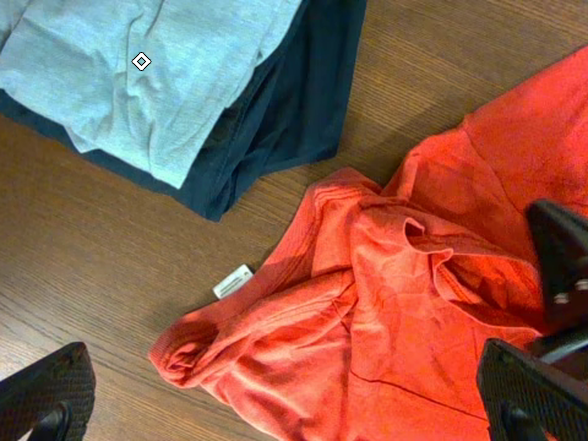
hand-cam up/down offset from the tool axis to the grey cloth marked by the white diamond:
up: 5.4 cm
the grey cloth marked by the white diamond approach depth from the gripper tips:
18.4 cm
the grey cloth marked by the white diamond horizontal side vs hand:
left
